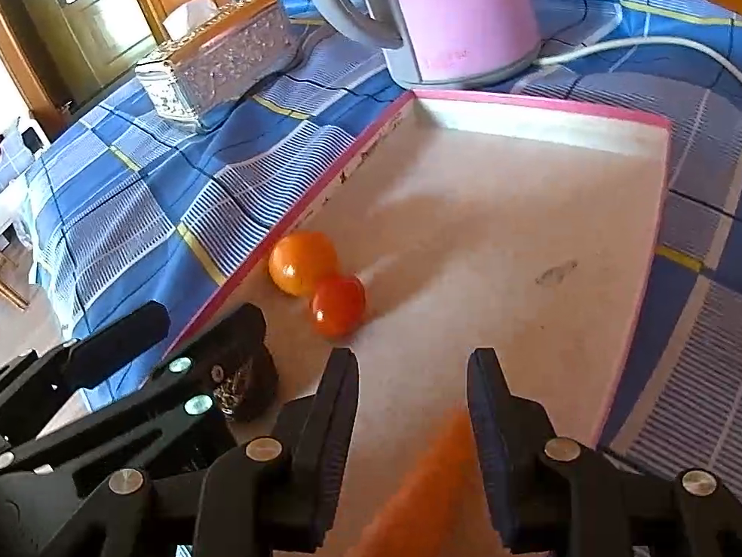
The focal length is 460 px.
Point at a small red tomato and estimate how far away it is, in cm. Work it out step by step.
Pixel: (339, 297)
Endpoints: (309, 307), (365, 307)
Size in the image = 365 − 309 = 56 px
True size ≈ 2.7 cm
Distance = focal length × true size ÷ size in the image = 460 × 2.7 ÷ 56 = 22.2 cm
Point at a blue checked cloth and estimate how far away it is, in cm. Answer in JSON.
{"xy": [139, 209], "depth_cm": 38.0}
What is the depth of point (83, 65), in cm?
311.0
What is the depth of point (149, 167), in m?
0.437
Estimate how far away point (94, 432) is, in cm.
9.0
